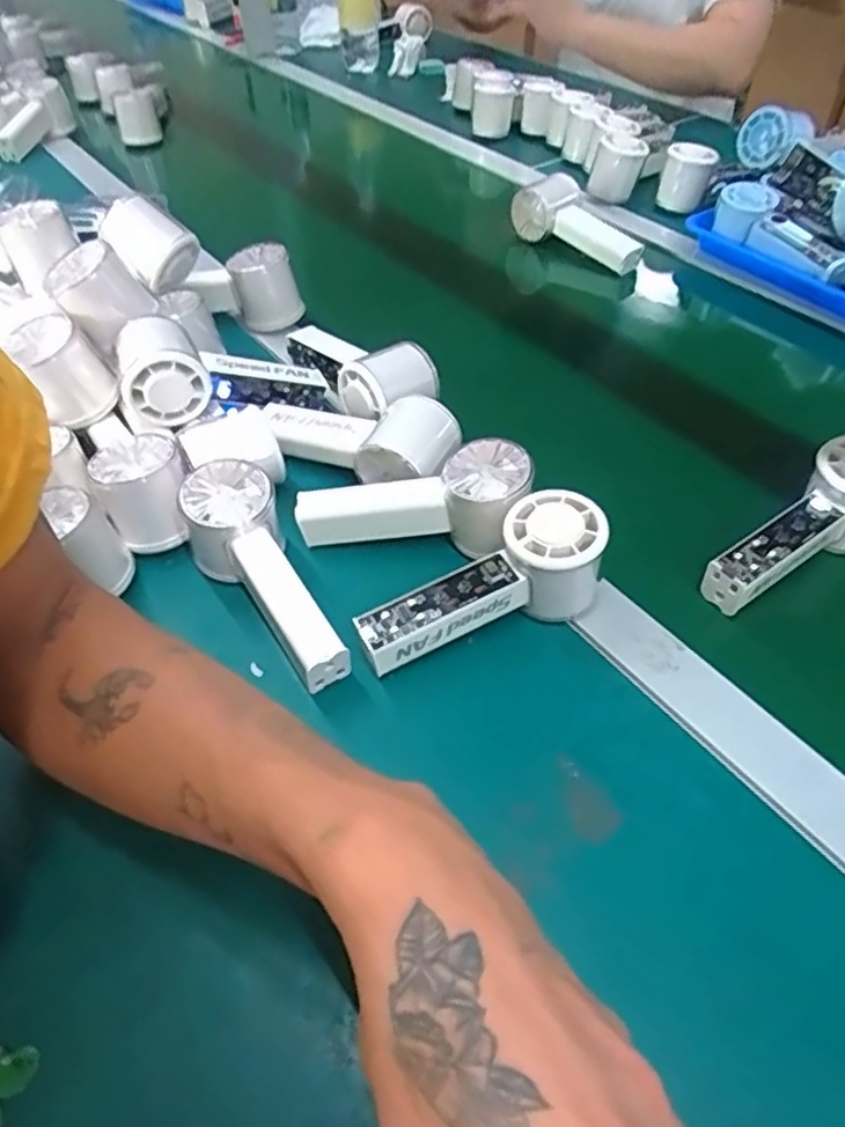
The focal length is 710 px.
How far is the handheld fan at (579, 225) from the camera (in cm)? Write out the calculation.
Opposite edges: (512, 200), (643, 248)
True size ≈ 15.2 cm
Size in pixels = √((643 − 512)² + (248 − 200)²) = 140 px
Depth = focal length × true size / size in pixels = 710 × 15.2 / 140 = 77.1 cm
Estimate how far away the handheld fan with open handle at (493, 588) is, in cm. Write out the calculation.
Opposite edges: (377, 677), (605, 514)
True size ≈ 16.2 cm
Size in pixels = √((605 − 377)² + (677 − 514)²) = 280 px
Depth = focal length × true size / size in pixels = 710 × 16.2 / 280 = 41.1 cm
